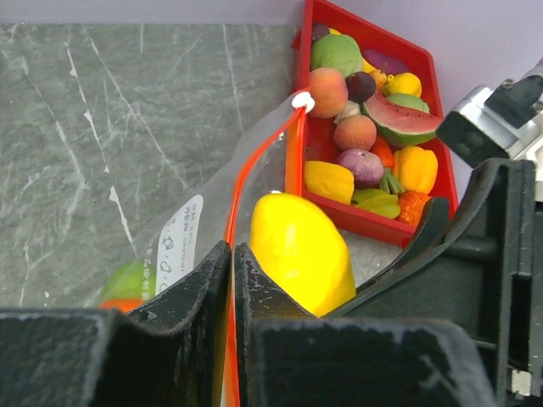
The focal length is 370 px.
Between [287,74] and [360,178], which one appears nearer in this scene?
[360,178]

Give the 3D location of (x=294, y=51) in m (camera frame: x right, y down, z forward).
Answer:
(0.044, -0.292, 0.708)

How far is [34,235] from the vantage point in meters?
0.386

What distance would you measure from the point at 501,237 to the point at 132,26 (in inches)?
23.41

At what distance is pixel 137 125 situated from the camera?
0.498 meters

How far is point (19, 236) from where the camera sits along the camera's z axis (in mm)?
379

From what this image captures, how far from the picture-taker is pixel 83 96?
479mm

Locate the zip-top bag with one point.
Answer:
[179,231]

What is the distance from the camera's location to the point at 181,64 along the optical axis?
577 mm

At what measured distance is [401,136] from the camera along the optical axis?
61.7cm

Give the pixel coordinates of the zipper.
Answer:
(244, 165)

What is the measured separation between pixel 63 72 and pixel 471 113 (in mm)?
497

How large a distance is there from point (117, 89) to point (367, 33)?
48.7 cm

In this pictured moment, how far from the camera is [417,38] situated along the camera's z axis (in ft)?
2.545

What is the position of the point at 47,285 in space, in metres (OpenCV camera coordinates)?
(-0.239, 0.087, 0.372)

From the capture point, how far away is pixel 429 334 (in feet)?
0.115

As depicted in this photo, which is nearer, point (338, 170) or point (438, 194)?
point (338, 170)

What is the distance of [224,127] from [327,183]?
181 millimetres

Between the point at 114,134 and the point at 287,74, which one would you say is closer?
the point at 114,134
